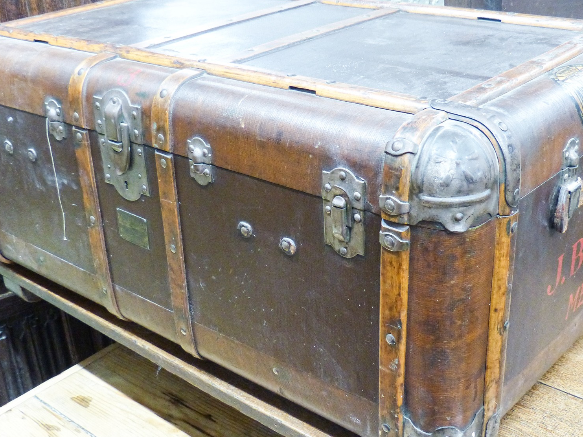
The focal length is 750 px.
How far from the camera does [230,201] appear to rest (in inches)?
40.7

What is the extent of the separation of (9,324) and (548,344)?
50.3 inches

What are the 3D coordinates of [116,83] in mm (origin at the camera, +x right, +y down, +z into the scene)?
(-264, -204, 1134)

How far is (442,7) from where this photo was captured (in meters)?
1.41

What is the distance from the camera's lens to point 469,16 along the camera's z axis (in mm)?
1343

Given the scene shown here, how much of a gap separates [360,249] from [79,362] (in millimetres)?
1209

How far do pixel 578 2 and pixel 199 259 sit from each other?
1.14m

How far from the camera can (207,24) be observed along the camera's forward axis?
138cm

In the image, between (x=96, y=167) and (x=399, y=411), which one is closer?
(x=399, y=411)

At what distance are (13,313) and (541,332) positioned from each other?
127cm

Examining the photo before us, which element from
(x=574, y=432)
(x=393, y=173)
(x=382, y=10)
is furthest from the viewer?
(x=382, y=10)

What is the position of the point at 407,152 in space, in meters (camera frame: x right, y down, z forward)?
(0.13, -0.07, 0.81)

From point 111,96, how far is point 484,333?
643mm

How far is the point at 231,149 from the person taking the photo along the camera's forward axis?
100 cm

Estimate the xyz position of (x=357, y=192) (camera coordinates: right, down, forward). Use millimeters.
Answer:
(76, -30, 871)

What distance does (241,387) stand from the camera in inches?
46.4

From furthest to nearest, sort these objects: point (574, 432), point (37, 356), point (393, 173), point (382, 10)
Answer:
1. point (37, 356)
2. point (382, 10)
3. point (574, 432)
4. point (393, 173)

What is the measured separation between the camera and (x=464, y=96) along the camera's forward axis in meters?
0.91

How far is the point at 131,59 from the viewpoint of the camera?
3.87ft

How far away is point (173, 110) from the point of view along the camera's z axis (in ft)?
3.46

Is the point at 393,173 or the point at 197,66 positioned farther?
the point at 197,66

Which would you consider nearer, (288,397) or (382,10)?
(288,397)

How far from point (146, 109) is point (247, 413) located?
0.48 meters
